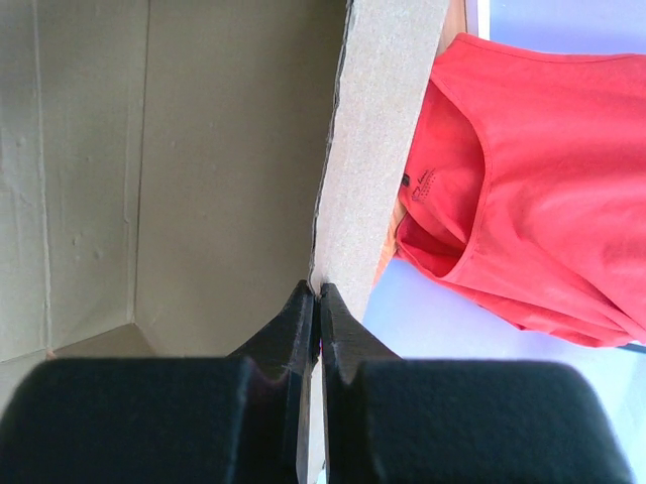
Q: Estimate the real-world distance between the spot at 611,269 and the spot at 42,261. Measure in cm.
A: Estimated: 53.9 cm.
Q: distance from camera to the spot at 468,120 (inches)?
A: It's roughly 19.1 in from the lens.
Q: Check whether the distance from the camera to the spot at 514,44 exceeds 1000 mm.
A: no
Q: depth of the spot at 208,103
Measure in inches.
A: The camera is 8.0 in from the spot at 208,103.
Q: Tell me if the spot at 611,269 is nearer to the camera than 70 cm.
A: yes
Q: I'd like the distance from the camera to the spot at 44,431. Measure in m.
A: 0.030 m.
